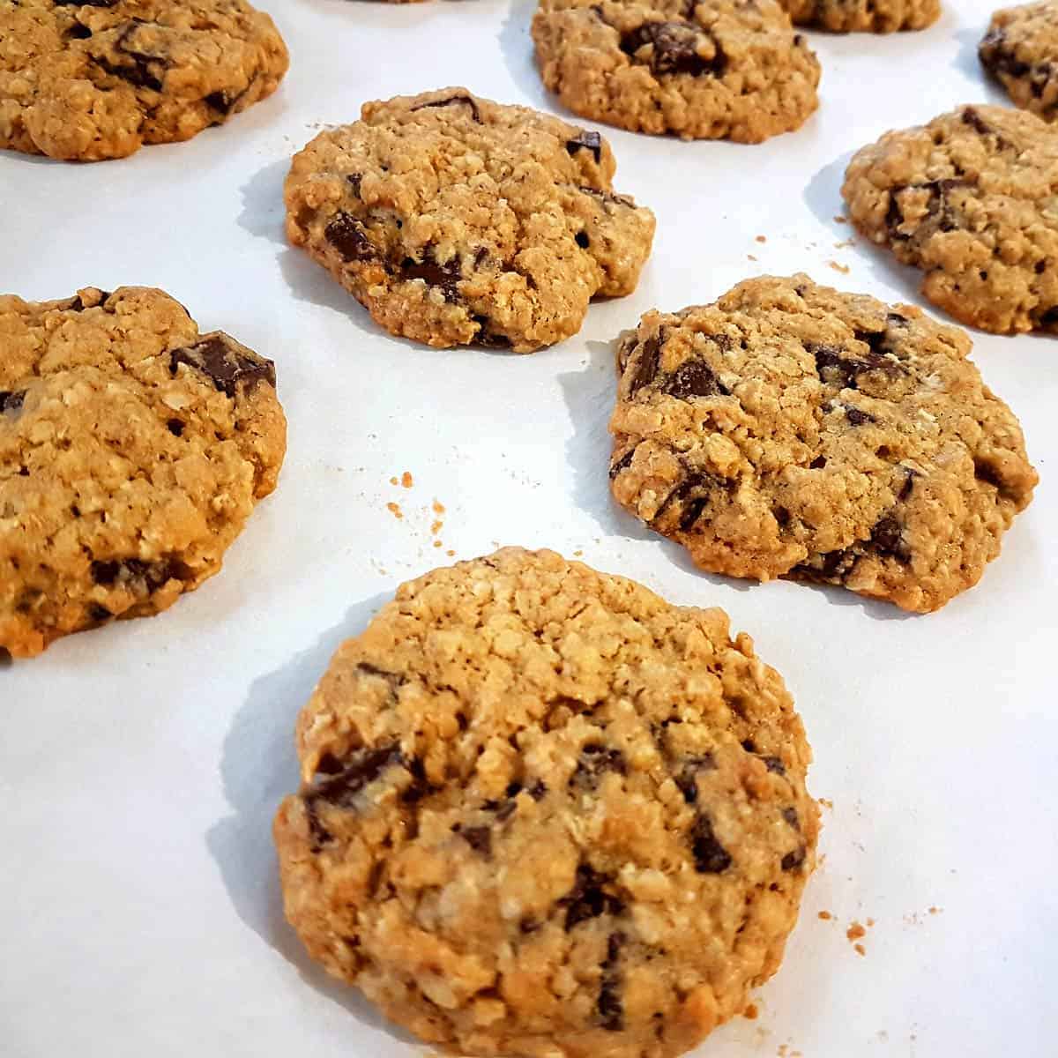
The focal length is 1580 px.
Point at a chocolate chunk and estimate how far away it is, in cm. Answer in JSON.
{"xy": [674, 48], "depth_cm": 34.4}
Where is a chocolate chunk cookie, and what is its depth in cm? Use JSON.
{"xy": [819, 443], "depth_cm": 28.8}
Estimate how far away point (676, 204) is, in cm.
34.2
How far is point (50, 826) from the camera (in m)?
0.244
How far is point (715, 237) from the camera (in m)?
0.338
